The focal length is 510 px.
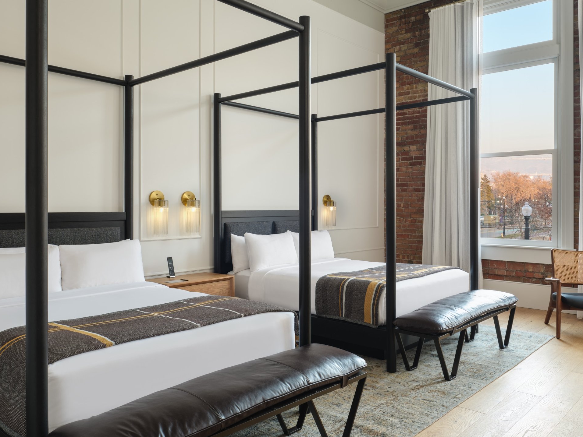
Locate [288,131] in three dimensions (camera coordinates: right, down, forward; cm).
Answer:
(-3, -98, 567)

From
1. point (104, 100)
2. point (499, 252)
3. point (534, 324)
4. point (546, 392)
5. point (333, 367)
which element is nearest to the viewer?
point (333, 367)

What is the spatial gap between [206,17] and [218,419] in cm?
398

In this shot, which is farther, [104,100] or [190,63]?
[104,100]

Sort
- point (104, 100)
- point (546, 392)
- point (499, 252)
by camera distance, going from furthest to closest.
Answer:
point (499, 252) > point (104, 100) > point (546, 392)

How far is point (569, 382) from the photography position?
3.50 m

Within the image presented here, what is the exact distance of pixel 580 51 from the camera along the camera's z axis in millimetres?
5274

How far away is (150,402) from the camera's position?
6.19 feet

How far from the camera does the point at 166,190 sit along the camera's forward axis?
14.8ft

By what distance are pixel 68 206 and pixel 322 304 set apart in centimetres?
211

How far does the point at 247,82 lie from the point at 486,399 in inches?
143

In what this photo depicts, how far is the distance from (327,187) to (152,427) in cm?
465

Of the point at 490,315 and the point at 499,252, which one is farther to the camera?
the point at 499,252

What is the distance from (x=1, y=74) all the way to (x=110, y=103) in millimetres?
822

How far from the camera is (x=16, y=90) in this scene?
141 inches

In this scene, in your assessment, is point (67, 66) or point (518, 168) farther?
point (518, 168)

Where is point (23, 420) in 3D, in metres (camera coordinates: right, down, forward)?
(-1.01, 0.76, 1.94)

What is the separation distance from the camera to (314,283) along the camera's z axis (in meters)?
4.13

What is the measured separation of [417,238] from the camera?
6724 millimetres

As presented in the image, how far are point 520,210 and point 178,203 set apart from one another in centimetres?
393

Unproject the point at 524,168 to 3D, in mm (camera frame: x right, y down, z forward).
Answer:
(2710, -586, 5908)

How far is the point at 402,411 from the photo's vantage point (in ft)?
9.88

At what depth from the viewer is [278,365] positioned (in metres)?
2.29
